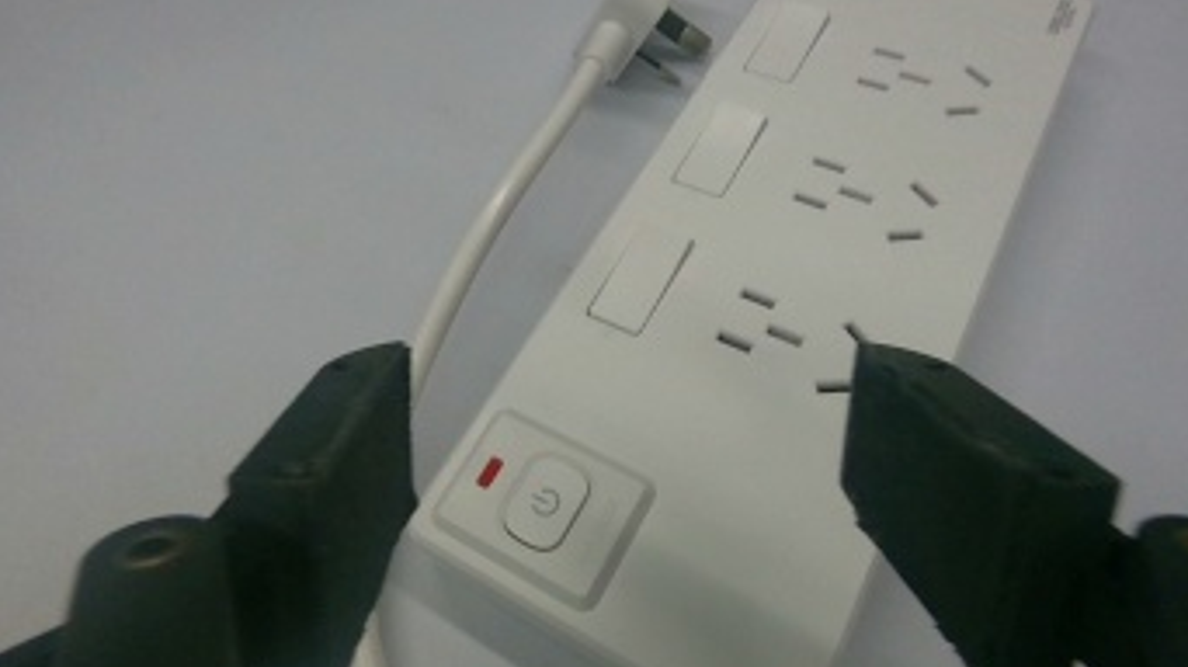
Query: Tell me how far into the scene the power button sits, measured from the camera.
(A) 0.226m (B) 0.151m
Result: B
Query: Tell me how wide the power button is.
Result: 0.013m
Query: Estimate the true distance between the power button at (x=550, y=508) and the power strip at (x=852, y=262).
(A) 0.089m (B) 0.041m
Result: A
